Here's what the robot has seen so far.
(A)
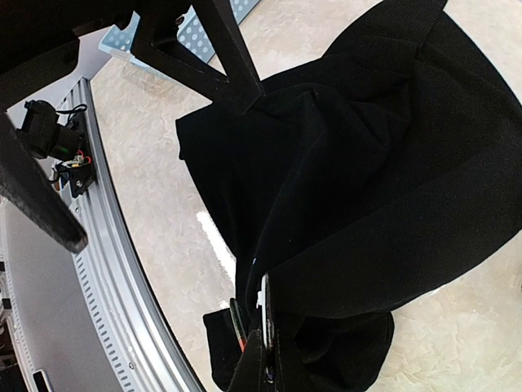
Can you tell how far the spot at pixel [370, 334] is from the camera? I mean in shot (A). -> About 213 millimeters
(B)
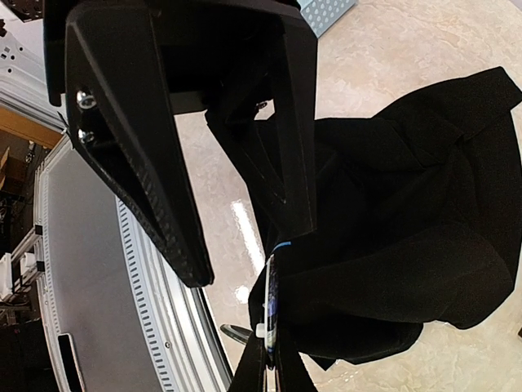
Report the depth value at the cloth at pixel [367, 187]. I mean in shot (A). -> About 234 millimeters
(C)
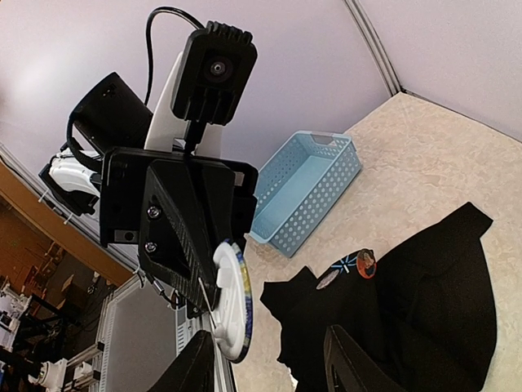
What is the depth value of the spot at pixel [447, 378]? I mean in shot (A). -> About 195 millimeters
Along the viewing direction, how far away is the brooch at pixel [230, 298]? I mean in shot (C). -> About 87 millimeters
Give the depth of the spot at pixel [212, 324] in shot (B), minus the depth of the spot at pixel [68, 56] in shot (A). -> 274 millimeters
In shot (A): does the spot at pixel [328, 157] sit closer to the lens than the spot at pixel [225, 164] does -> Yes
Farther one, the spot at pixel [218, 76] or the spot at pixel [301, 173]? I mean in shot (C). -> The spot at pixel [301, 173]
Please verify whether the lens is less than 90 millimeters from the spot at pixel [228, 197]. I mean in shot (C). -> No
